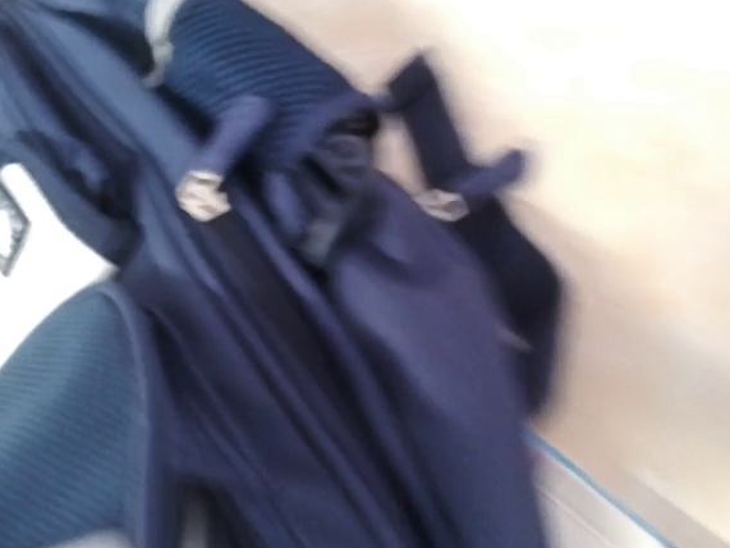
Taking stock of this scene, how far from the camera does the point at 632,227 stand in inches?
7.65

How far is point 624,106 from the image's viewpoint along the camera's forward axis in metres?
0.209

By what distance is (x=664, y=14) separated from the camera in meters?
0.214

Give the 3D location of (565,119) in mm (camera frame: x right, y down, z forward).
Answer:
(69, -53, 216)

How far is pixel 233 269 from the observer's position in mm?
163

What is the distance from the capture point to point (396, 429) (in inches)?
5.69

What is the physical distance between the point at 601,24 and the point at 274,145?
0.431 feet

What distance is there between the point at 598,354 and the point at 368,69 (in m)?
0.145

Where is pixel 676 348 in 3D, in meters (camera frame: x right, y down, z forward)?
(0.091, 0.022, 0.177)

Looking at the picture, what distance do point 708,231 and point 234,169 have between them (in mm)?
143

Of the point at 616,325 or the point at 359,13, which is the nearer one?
the point at 616,325

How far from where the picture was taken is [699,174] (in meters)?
0.191

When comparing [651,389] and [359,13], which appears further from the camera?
[359,13]

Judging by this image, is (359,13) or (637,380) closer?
(637,380)

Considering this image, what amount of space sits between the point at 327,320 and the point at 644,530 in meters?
0.105

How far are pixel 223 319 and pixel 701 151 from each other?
0.510 ft

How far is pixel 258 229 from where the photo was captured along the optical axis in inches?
6.74

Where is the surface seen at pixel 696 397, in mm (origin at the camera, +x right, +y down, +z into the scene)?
(94, 35, 171)

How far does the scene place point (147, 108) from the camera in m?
0.199

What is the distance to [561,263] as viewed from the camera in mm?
200

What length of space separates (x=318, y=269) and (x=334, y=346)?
2.2 cm
